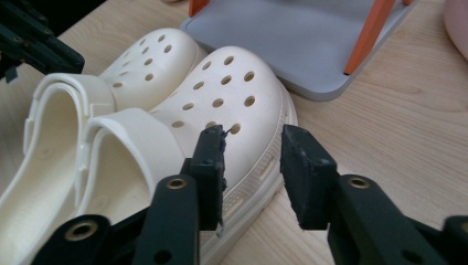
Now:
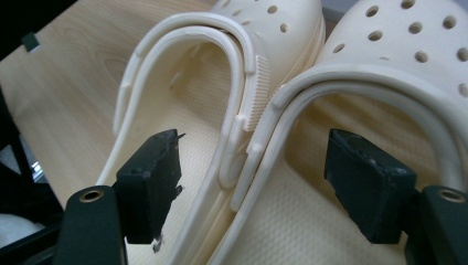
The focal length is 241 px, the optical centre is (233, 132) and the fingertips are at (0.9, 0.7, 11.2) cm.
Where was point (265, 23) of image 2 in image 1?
[138, 73]
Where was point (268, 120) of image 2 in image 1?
[87, 149]
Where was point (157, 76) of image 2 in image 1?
[55, 114]
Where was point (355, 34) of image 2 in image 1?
[190, 85]
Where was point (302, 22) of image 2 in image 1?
[168, 71]
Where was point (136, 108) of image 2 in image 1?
[38, 136]
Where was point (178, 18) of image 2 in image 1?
[50, 77]
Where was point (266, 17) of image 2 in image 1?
[141, 68]
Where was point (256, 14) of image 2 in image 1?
[137, 66]
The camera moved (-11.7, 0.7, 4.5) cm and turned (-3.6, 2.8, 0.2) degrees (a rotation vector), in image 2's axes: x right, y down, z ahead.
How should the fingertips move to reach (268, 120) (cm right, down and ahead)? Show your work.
In image 1: (87, 149)
Lens distortion: small
With the camera's turn undone = (87, 149) rotated by (3.6, -2.8, -0.2) degrees = (71, 135)
Disparity in x = 71 - 268 = -197 px
Pixels from centre = 71 - 233 = -162 px
Depth = (focal length * move right - pixels from centre * move ahead) / disparity = (241 * (-11.7) - (-162) * 4.5) / (-197) = (-2819.7 - (-729)) / (-197) = -2090.7 / (-197) = 10.6 cm
Right of the camera = (x - centre x) * depth / focal length = (268 - 233) * 10.6 / 241 = 1.5 cm
Down from the camera = (y - centre y) * depth / focal length = (120 - 132) * 10.6 / 241 = -0.5 cm
Offset = (right, down, depth) - fingertips = (1.5, -0.5, 10.6) - (0.9, 0.7, 11.2) = (0.6, -1.2, -0.6) cm
Between the fingers? maybe
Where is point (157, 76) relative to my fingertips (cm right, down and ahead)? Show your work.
In image 1: (55, 114)
Lens distortion: small
With the camera's turn undone = (55, 114) rotated by (3.6, -2.8, -0.2) degrees = (35, 98)
Disparity in x = 35 - 157 = -122 px
Pixels from centre = 35 - 233 = -198 px
Depth = (focal length * move right - pixels from centre * move ahead) / disparity = (241 * (-11.7) - (-198) * 4.5) / (-122) = (-2819.7 - (-891)) / (-122) = -1928.7 / (-122) = 15.8 cm
Right of the camera = (x - centre x) * depth / focal length = (157 - 233) * 15.8 / 241 = -5.0 cm
Down from the camera = (y - centre y) * depth / focal length = (76 - 132) * 15.8 / 241 = -3.7 cm
Offset = (right, down, depth) - fingertips = (-5.0, -3.7, 15.8) - (0.9, 0.7, 11.2) = (-5.9, -4.4, 4.6) cm
Between the fingers? no
